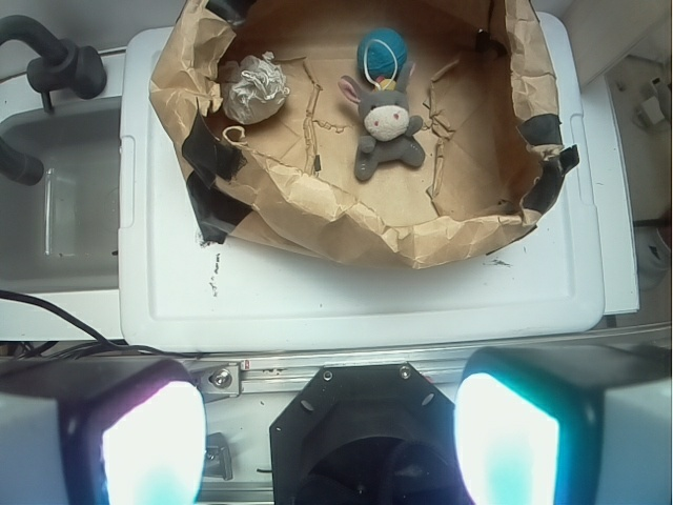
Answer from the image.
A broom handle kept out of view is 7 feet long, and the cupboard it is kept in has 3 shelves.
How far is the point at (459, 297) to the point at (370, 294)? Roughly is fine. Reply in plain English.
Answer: The point at (370, 294) lies at a distance from the point at (459, 297) of about 7cm.
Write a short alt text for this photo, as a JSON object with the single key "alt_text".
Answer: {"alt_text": "A stuffed donkey, a ball and a crumpled wad inside an open brown paper bag, seen from above a gripper"}
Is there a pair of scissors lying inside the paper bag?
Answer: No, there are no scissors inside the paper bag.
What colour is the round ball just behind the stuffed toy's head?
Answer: The ball is blue.
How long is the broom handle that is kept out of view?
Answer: The broom handle is 7 feet long.
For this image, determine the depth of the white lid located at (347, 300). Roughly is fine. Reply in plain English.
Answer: The white lid located at (347, 300) has a depth from the camera of 29cm.
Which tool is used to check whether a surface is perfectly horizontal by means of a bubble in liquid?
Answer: A spirit level is used to check that.
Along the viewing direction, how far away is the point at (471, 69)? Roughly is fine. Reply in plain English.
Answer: In camera coordinates, the point at (471, 69) has a depth of 29cm.
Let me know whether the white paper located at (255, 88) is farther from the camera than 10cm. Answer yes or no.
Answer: yes
